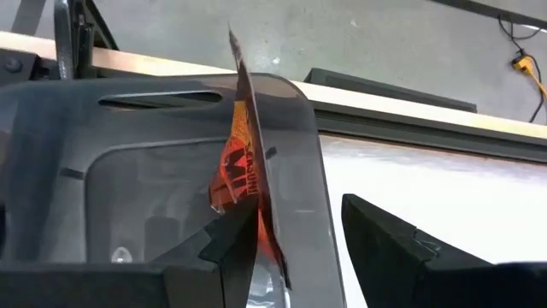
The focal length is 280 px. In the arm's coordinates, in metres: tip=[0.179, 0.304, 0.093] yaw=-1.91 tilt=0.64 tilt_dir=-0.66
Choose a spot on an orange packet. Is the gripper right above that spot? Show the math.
Orange packet: pixel (244, 174)
Going straight down, the gripper lands at: (288, 208)
Error right in the picture ≈ -0.020 m
Error up in the picture ≈ 0.015 m
Picture right, in the arm's axes = (cos(yaw), sin(yaw)) = (cos(-1.91), sin(-1.91)) = (-0.333, -0.943)
Picture up, in the arm's axes = (-sin(yaw), cos(yaw)) = (0.943, -0.333)
Move = error right × picture right + error up × picture up = -0.020 × (-0.333, -0.943) + 0.015 × (0.943, -0.333) = (0.021, 0.014) m
Goal = tip + move = (0.179, 0.304) + (0.021, 0.014) = (0.200, 0.318) m
Distance to move = √(0.021² + 0.014²) = 0.025 m
Lined up (within 0.02 m)? 0.025 ≥ 0.02, so no
